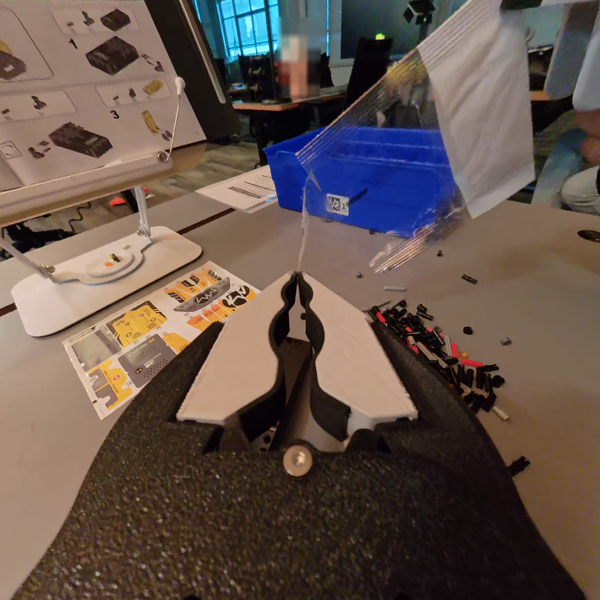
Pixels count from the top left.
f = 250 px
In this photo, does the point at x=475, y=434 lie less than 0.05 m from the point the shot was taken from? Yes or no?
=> No
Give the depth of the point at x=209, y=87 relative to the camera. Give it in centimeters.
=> About 30.9 cm.
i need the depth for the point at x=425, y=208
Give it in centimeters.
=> Estimated at 33.2 cm.
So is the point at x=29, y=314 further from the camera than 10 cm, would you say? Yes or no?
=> Yes
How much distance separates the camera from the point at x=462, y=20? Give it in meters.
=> The point at x=462, y=20 sits about 0.126 m away.
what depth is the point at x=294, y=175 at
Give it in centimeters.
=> I'd estimate 42.4 cm.
